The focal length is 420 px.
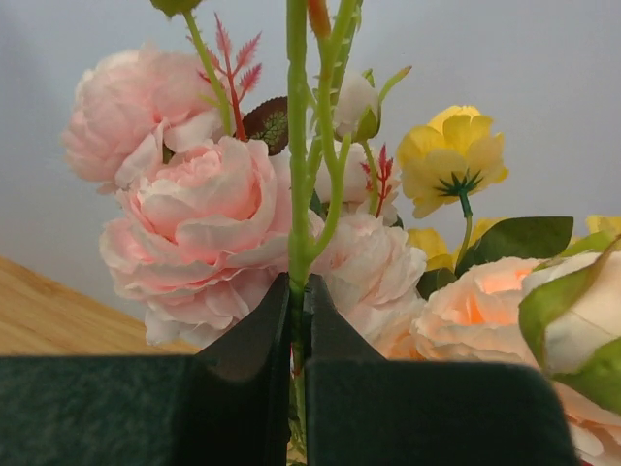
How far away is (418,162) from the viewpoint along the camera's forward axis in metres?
0.19

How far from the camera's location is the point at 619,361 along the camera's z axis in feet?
0.28

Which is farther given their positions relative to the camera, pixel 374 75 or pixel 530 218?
pixel 374 75

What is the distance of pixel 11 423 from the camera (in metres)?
0.03

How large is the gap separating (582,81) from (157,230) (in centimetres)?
32.7

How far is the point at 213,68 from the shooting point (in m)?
0.15

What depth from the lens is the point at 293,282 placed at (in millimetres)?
129

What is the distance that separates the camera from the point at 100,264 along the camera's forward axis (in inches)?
25.06

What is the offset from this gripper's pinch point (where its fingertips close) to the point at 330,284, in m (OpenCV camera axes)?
(0.010, 0.000, 0.001)

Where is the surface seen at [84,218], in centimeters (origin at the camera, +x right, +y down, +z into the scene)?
(-32.4, -2.0, 60.4)

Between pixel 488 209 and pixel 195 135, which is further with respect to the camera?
pixel 488 209

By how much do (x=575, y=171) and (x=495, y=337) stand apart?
292 millimetres

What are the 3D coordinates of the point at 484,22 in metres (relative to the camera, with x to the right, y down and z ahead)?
(0.133, -0.160, 0.312)

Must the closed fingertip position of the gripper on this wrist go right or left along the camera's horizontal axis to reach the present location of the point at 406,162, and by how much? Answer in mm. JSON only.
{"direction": "right", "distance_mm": 49}

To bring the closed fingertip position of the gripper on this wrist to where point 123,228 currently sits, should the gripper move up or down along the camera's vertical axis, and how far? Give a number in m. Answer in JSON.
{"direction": "up", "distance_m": 0.020}

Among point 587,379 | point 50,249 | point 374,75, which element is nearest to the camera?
point 587,379

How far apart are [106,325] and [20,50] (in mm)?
389

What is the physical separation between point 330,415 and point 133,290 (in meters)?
0.12

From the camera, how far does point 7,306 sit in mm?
648

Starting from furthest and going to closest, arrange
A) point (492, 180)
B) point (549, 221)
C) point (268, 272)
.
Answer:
1. point (492, 180)
2. point (549, 221)
3. point (268, 272)

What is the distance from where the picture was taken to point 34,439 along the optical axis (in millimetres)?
30

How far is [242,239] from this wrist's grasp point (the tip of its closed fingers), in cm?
3.6

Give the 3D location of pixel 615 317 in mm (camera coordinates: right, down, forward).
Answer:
(66, 18, 88)

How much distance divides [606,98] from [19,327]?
76.1 centimetres

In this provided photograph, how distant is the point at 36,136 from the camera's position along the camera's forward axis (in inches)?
22.22

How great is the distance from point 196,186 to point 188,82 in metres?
0.05

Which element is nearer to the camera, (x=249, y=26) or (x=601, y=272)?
(x=601, y=272)
